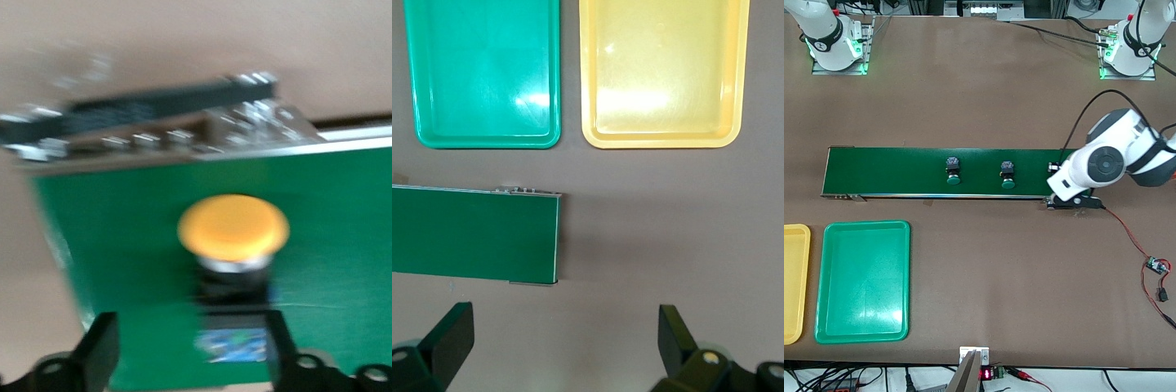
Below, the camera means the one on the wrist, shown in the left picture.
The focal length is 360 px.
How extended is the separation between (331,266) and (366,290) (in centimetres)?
2.6

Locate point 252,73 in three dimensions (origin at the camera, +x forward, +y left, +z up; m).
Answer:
(0.203, -0.032, 0.070)

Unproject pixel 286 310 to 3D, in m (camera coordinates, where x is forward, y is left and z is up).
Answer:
(0.190, -0.048, -0.061)

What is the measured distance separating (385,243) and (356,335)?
62 millimetres

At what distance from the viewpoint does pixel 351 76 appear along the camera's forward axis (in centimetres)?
20.2

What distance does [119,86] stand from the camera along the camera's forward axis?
0.21m

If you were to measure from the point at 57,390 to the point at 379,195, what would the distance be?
0.14 m

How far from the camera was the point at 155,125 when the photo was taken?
0.17 m

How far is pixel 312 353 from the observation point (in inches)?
4.51

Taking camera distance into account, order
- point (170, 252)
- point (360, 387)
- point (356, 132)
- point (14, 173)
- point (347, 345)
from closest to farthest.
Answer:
point (360, 387)
point (356, 132)
point (170, 252)
point (347, 345)
point (14, 173)

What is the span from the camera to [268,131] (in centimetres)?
16.7

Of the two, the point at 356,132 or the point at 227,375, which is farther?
the point at 227,375

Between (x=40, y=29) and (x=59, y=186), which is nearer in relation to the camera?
(x=59, y=186)

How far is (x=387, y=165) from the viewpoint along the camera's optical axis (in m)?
0.15

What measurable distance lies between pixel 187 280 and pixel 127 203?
0.05m

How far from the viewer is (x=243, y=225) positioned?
0.16 meters

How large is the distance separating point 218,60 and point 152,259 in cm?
11.5

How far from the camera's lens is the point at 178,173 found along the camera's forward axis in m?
0.16

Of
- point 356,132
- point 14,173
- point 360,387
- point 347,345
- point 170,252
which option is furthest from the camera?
point 14,173

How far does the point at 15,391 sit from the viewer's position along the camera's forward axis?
0.11 meters

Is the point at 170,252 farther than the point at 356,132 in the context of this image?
Yes

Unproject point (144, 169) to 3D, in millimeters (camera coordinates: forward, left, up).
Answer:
(157, 22, 12)

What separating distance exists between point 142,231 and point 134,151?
0.04 m
